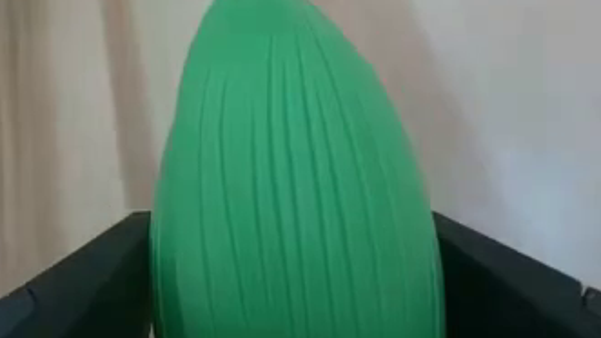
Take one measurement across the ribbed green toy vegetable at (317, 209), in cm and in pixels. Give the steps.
Physical size ≈ 4.1 cm
Edges: (153, 209), (429, 209)
Size in pixels = 429 − 153 = 276 px
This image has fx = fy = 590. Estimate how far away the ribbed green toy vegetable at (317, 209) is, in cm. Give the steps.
Distance = focal length × physical size / size in pixels = 590 × 4.1 / 276 = 8.8 cm
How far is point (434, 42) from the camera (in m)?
0.147
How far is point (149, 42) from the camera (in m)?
0.159
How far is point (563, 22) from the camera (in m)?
0.144
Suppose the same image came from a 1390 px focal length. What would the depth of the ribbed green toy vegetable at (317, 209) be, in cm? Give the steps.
Distance = focal length × physical size / size in pixels = 1390 × 4.1 / 276 = 20.6 cm
